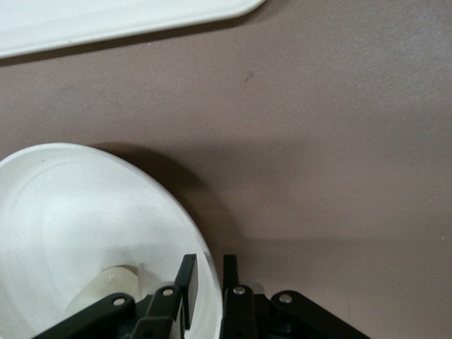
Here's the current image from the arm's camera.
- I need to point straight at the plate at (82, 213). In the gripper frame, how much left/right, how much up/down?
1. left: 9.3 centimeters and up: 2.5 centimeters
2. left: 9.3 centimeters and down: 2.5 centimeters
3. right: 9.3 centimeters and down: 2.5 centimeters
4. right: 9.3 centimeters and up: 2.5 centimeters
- 1
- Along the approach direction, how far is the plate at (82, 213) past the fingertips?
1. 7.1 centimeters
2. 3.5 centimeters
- 2
